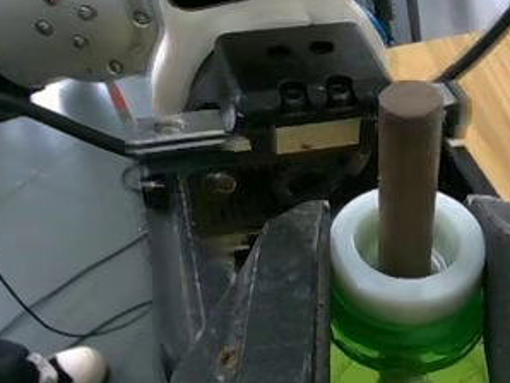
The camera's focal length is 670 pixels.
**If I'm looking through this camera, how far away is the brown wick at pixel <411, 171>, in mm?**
80

